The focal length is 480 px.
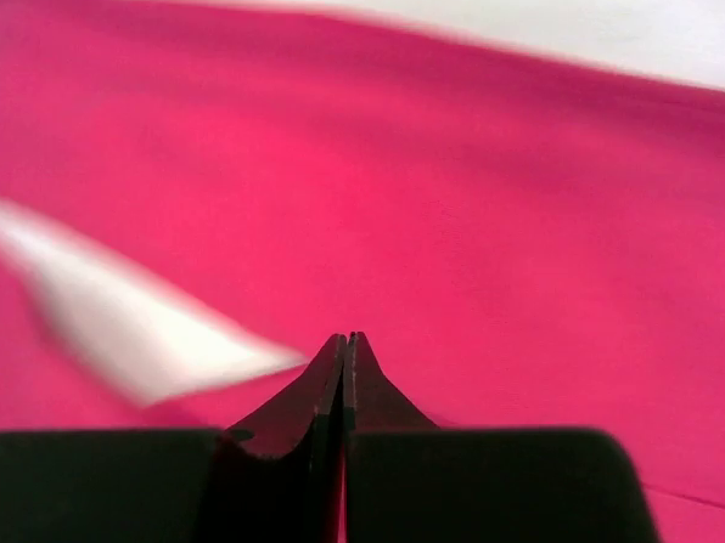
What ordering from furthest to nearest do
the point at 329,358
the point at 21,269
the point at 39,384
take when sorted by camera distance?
the point at 21,269, the point at 39,384, the point at 329,358

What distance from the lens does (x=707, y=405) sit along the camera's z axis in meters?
0.26

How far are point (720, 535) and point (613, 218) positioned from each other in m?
0.18

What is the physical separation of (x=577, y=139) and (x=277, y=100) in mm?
202

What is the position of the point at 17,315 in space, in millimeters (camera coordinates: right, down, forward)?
(-269, 34, 372)

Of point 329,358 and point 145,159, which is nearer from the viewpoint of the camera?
point 329,358

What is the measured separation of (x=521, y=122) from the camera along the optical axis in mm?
303

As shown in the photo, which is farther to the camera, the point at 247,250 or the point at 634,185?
the point at 247,250

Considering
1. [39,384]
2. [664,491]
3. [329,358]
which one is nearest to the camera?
[329,358]

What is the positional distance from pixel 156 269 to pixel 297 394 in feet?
0.96

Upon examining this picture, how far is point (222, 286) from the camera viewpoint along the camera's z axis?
336mm

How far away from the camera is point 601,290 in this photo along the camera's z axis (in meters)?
0.28

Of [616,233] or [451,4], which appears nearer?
[616,233]

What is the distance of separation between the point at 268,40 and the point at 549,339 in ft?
0.94

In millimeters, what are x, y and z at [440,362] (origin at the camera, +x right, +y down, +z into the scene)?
(48, 56, 293)

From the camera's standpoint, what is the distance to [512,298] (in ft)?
0.95

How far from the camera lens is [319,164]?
33.1 centimetres

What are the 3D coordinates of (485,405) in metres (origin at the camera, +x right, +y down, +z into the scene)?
(0.074, 0.080, 0.285)

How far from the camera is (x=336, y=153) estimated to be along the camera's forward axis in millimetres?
330

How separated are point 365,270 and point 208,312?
11.7 centimetres

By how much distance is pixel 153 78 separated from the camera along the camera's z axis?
1.230 feet

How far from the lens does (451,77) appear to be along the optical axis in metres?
0.32

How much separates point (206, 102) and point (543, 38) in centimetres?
23.9
